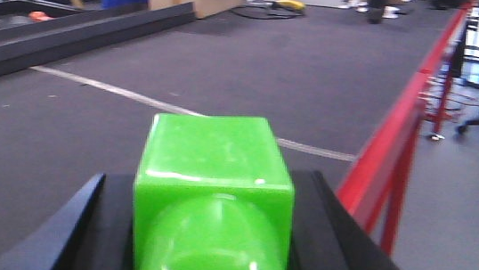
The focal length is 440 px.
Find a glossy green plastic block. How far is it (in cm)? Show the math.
Position in the image: (215, 192)
Edge pixels: (134, 211), (291, 212)
Apparent size = √((291 − 134)² + (212 − 211)²) = 157 px
Real size ≈ 3.3 cm
Distance from the camera = focal length × real size / apparent size = 440 × 3.3 / 157 = 9.2 cm
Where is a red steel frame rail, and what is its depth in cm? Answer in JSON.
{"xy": [375, 182], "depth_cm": 78.1}
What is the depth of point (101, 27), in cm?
133.8
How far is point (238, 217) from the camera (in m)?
0.090
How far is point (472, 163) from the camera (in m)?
2.538
